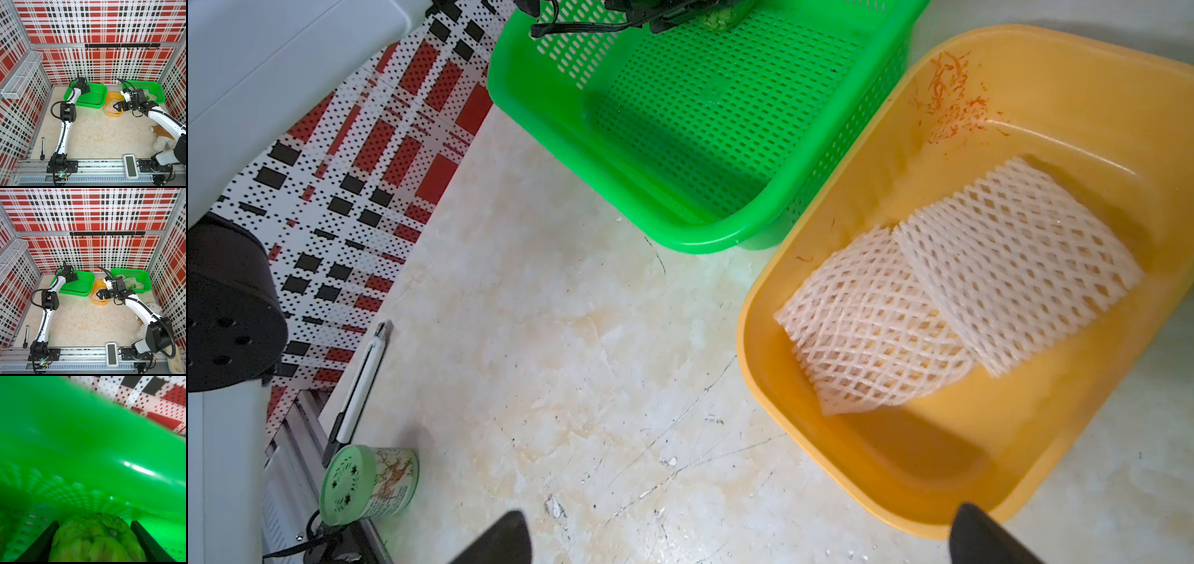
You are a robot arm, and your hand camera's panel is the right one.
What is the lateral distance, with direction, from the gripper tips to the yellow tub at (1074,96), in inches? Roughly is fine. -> Just about 8 inches right.
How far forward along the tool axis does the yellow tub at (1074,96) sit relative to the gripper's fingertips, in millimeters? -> Close to 201 millimeters.
